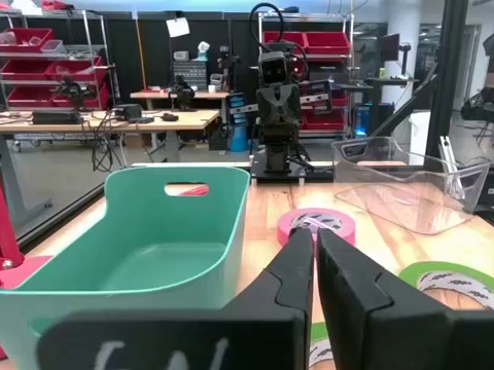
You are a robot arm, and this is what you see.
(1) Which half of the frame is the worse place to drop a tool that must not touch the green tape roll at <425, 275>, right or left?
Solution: Right
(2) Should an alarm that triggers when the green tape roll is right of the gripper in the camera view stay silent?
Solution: No
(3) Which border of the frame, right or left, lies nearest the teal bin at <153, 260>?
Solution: Left
